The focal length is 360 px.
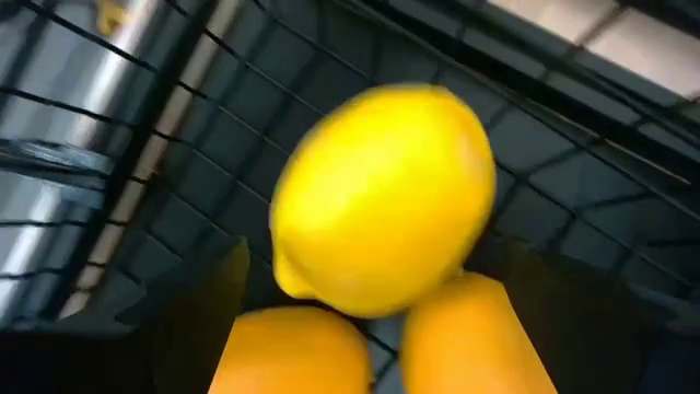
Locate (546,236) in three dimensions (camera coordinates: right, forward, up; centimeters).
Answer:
(9.0, 16.2, -1.8)

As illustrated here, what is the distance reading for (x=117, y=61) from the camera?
0.563 feet

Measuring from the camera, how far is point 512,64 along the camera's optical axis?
148mm

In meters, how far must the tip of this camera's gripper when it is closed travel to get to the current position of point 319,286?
0.03

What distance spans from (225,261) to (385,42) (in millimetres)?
127

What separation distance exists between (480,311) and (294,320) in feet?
0.24

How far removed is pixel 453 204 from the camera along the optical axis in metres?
0.12

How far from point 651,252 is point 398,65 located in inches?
5.51

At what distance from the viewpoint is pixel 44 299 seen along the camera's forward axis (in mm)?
186

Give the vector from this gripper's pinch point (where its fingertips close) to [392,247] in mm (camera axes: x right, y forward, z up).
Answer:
(3, 6, 2)

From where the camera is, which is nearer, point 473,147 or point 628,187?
point 473,147

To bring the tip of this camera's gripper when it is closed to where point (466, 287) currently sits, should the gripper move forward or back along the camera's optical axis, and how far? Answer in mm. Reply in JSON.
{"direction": "forward", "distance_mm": 21}

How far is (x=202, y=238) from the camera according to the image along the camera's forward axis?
185 mm

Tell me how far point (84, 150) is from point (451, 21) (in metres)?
0.18

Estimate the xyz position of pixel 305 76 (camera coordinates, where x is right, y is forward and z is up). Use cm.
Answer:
(-2.1, 17.4, 5.9)

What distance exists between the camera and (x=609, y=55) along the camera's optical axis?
148 millimetres

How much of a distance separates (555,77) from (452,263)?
0.09 meters

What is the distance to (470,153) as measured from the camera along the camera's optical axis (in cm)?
11.6

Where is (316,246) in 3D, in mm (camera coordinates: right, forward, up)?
(-10, 116, -16)

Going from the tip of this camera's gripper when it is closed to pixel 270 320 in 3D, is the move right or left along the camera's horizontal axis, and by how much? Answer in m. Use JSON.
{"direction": "left", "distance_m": 0.043}

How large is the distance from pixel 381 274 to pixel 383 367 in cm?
8.2

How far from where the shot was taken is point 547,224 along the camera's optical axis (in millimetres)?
162

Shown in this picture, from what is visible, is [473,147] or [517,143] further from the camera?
[517,143]

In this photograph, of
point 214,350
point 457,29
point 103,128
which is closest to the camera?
point 214,350

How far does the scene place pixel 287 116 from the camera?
17.6 cm

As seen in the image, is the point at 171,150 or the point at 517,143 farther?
the point at 171,150

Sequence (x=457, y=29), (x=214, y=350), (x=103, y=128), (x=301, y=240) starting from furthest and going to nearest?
(x=103, y=128), (x=457, y=29), (x=301, y=240), (x=214, y=350)
